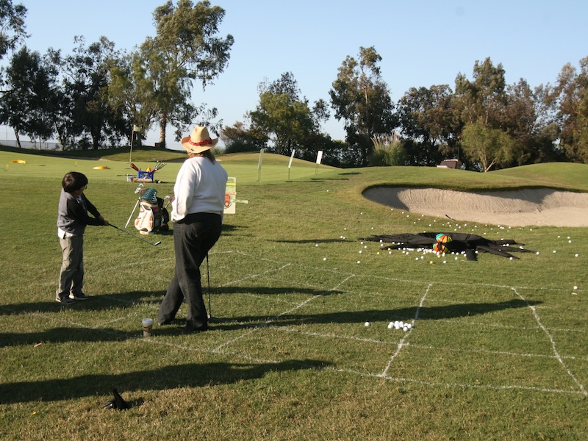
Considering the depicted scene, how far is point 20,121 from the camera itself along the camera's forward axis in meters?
64.4

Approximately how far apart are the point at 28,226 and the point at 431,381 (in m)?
11.4

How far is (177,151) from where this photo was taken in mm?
56318

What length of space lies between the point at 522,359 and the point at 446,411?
6.04ft

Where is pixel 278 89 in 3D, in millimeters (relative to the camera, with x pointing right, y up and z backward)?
(-1934, 16086, -72457)

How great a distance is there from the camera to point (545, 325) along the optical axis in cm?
774

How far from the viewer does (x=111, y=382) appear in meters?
5.49

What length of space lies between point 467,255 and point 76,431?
9.92 m

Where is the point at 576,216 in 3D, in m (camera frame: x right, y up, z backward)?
(11.66, 0.17, -24.27)

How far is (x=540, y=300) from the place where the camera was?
9069 mm

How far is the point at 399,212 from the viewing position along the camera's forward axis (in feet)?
65.9

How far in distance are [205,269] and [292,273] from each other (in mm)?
1545

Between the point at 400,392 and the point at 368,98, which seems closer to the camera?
the point at 400,392

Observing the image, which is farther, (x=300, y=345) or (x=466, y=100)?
(x=466, y=100)

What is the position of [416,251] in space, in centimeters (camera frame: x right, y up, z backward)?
(275, -68, -1324)

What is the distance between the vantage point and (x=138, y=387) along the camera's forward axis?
538 cm

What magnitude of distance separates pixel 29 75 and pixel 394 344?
64405 millimetres

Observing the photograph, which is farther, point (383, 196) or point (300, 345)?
point (383, 196)

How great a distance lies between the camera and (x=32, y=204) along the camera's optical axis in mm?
16706

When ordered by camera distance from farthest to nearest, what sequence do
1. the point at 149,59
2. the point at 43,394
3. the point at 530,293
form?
the point at 149,59
the point at 530,293
the point at 43,394

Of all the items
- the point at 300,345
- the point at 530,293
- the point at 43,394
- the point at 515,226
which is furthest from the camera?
the point at 515,226

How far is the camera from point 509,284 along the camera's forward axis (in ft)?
33.5

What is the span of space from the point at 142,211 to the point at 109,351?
7.23 metres
